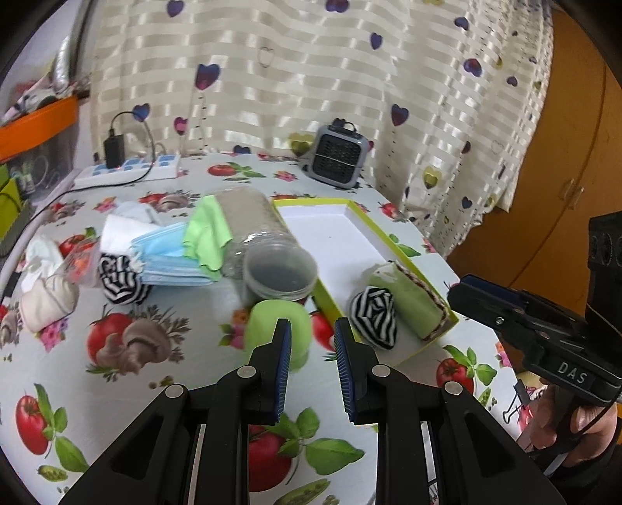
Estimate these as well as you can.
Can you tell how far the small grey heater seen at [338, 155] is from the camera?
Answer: 48.3 centimeters
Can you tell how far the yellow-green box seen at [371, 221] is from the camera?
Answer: 38.4 centimeters
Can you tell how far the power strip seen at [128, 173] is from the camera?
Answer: 35.2 centimeters
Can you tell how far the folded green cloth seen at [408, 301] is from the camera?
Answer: 26.9 centimeters
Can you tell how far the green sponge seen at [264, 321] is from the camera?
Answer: 17.2 centimeters
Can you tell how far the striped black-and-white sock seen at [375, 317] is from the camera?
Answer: 24.8 centimeters
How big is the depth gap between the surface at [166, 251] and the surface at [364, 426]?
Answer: 5.3 centimeters
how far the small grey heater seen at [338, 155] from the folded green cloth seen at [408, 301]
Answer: 35.8 centimeters
